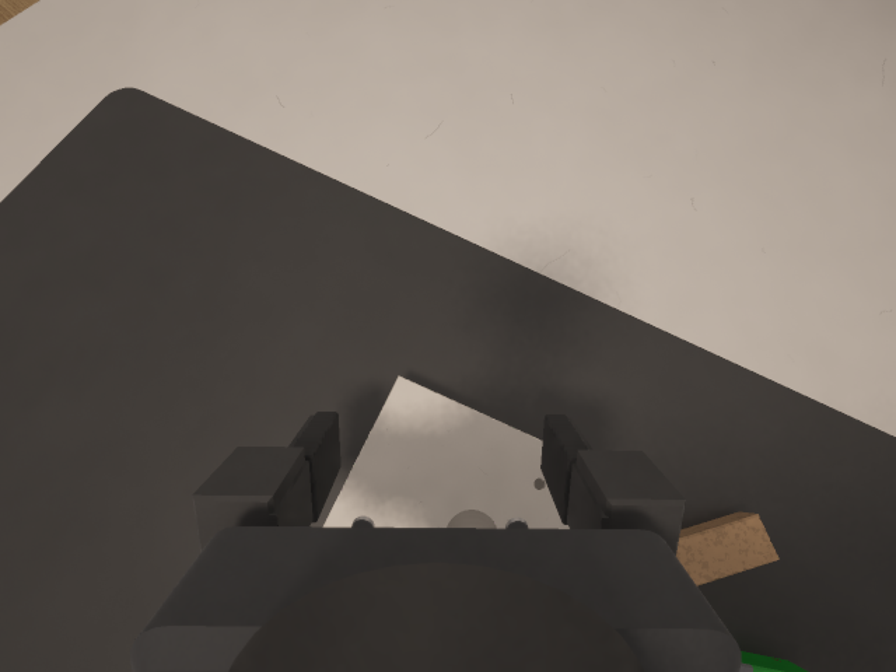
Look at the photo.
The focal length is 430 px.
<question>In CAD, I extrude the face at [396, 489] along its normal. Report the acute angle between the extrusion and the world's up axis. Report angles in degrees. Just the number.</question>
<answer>0</answer>
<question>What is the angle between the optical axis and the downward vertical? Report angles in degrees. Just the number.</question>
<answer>18</answer>
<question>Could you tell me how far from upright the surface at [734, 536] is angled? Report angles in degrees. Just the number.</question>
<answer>90</answer>
